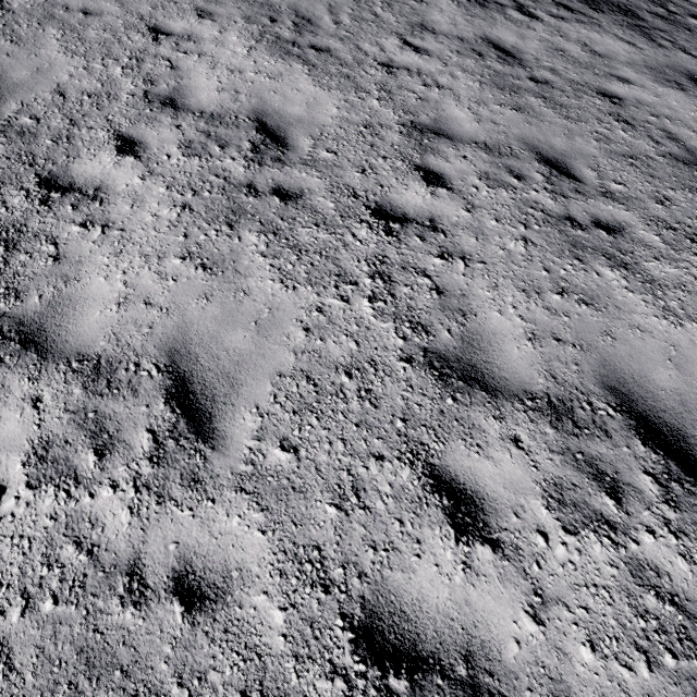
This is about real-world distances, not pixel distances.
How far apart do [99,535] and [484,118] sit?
725cm

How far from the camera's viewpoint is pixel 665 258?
167 inches

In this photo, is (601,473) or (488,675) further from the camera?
(601,473)

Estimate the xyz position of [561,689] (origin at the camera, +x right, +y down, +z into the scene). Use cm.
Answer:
(135, 216, 220)

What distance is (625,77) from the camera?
7.12 meters

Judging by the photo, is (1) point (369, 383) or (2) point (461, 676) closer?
(2) point (461, 676)

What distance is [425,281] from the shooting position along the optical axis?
3.83 m

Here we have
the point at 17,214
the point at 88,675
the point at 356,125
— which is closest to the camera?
the point at 88,675

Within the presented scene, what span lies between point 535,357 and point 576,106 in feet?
18.7

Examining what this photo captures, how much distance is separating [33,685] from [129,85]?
7171mm

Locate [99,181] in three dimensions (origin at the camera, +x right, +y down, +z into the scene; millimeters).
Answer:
(-3121, -2097, 4371)

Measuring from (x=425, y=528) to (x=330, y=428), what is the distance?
106 cm

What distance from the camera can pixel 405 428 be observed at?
9.85 feet

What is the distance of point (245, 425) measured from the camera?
2.95 m

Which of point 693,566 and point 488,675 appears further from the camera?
point 693,566

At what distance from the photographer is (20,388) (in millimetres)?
3062

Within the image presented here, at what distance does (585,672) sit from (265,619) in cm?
210

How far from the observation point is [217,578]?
2.43m

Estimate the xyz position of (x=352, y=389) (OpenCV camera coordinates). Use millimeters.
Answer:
(35, 371, 3164)

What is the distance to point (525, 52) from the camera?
7.36m

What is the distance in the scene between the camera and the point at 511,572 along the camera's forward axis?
2506 mm

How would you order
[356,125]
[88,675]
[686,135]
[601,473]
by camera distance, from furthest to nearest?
[686,135] → [356,125] → [601,473] → [88,675]

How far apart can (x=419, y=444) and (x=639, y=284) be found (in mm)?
3317
